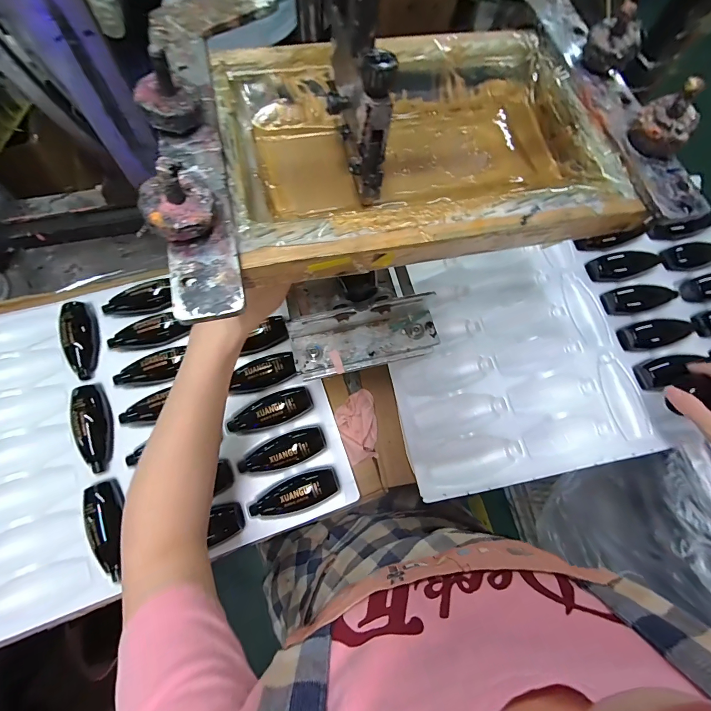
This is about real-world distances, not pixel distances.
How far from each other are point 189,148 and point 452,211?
14.8cm

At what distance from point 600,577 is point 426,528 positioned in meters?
0.238

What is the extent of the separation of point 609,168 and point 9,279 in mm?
715

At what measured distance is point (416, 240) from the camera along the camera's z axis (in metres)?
0.193

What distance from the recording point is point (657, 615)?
219mm

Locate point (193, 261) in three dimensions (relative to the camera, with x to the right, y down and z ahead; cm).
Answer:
(-7.8, -4.5, 17.2)

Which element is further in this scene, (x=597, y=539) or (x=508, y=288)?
(x=597, y=539)

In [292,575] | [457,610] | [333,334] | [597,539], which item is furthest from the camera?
[597,539]

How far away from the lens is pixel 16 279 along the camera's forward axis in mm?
512

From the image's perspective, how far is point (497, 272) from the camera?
18.93 inches

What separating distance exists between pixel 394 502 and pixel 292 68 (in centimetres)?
56.2

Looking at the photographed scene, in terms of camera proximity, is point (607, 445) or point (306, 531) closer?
point (607, 445)

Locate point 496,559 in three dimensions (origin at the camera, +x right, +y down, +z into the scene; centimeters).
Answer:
(10.6, 15.4, 26.9)

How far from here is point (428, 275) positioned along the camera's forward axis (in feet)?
1.566

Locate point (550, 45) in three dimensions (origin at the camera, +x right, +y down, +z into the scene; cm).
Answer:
(13.5, -21.5, 24.8)

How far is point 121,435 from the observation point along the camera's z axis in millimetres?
430

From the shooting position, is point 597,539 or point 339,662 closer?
point 339,662

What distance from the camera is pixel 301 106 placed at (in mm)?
237

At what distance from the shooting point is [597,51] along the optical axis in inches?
8.88

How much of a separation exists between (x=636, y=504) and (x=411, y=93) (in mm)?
976

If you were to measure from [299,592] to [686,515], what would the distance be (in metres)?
0.664

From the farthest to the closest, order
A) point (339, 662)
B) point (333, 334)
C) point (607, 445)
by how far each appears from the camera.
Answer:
point (607, 445), point (333, 334), point (339, 662)

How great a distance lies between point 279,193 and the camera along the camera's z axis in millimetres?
223
